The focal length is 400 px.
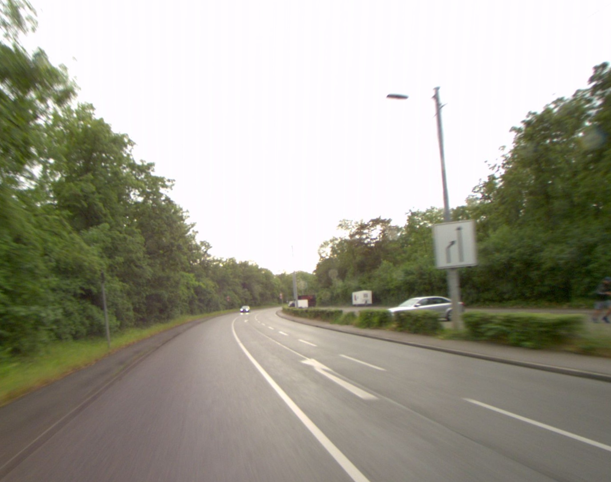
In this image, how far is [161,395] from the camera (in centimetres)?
708

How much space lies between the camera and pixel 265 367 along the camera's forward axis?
10488 mm

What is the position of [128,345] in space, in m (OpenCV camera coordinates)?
(-7.31, 4.21, 15.21)

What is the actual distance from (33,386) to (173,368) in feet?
13.5

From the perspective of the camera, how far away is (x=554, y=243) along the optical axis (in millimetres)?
35982

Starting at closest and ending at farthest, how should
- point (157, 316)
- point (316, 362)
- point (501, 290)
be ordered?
1. point (316, 362)
2. point (157, 316)
3. point (501, 290)

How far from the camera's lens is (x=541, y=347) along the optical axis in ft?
39.5

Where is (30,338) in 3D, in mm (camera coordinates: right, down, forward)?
(-9767, 3328, 12287)

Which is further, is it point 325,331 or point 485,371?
point 325,331

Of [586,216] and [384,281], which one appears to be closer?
[586,216]

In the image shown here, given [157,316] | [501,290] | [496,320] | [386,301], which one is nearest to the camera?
[496,320]

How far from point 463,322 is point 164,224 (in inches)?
922

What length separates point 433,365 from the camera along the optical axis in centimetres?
1096

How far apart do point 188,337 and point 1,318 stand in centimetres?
1250

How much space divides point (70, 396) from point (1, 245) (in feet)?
17.0

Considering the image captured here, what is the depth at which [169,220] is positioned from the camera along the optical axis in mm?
30666

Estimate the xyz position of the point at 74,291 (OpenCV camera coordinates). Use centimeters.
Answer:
(-1062, 214, 1666)

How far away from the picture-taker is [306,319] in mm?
36939

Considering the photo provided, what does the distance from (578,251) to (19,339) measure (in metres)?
35.4

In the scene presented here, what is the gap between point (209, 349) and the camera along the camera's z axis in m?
14.7

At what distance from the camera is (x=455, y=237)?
53.7 ft

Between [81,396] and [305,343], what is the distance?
11.4 meters

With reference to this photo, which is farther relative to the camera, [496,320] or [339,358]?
[496,320]
